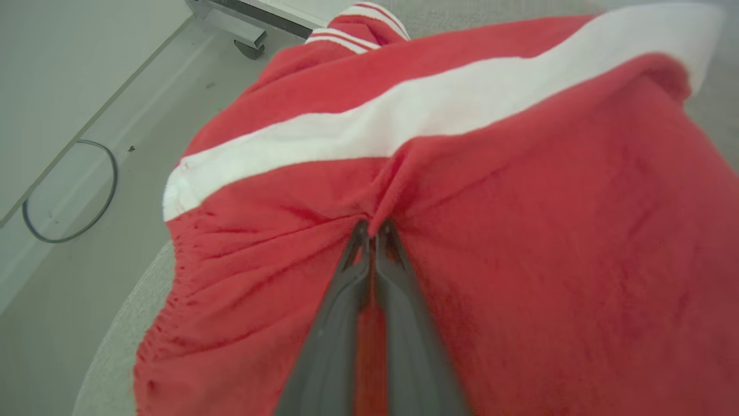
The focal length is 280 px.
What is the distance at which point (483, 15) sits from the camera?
20.2 cm

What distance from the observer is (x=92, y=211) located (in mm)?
661

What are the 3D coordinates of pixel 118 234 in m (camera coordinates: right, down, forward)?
(-0.590, 0.030, 0.634)

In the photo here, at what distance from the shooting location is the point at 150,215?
63.9cm

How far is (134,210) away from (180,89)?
34.0cm

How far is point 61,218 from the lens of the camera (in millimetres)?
657

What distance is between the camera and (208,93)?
698 mm

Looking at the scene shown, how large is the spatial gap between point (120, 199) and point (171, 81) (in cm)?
34.4

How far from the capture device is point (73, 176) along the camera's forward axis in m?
0.674

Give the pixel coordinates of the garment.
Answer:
[519, 242]

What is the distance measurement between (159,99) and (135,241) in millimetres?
400

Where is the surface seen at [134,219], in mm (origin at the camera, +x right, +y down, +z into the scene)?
(-555, -6, 641)

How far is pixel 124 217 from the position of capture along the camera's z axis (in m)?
0.645

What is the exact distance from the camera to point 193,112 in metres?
0.694
